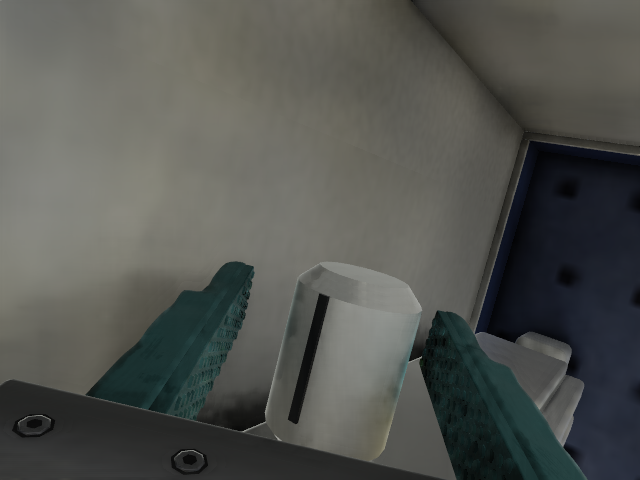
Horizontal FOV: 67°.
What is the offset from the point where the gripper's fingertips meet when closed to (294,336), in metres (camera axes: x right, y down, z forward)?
(-0.015, 0.001, -0.033)

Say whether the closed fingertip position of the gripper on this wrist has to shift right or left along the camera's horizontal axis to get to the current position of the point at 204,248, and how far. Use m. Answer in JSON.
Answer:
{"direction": "left", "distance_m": 0.060}

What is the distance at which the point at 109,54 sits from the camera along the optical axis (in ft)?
0.54

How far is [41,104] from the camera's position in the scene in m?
0.15

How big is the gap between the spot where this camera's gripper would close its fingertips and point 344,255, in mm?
145

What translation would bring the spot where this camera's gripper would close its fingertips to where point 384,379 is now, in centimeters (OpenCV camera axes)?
(1.2, 1.3, -3.8)

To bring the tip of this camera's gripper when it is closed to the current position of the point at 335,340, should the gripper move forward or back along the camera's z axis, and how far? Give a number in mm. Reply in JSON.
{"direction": "back", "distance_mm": 43}

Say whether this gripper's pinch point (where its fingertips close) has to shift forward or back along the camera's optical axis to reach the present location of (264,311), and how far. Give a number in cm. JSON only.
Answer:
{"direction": "forward", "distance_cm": 8.8}

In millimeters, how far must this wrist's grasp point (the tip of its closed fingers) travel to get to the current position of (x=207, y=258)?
75

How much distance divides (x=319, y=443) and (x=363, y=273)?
0.05 meters

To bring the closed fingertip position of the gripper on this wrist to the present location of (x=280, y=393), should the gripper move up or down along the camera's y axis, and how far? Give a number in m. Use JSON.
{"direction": "down", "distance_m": 0.019}

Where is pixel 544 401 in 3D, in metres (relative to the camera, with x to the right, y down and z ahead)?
(0.172, 0.124, 0.370)

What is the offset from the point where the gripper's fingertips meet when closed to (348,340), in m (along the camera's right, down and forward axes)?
(0.001, 0.000, -0.043)

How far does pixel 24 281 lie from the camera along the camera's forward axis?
0.526ft

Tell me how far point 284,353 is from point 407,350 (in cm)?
3.9

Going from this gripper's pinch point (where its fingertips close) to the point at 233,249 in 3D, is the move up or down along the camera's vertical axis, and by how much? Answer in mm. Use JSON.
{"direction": "up", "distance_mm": 24}

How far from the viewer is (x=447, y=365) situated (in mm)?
152

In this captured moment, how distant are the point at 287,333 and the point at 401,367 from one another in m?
0.04

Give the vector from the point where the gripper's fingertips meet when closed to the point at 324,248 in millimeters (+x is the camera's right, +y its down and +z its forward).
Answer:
(-4, -24, 121)

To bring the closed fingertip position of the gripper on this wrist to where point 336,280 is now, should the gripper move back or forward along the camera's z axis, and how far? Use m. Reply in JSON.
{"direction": "back", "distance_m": 0.038}
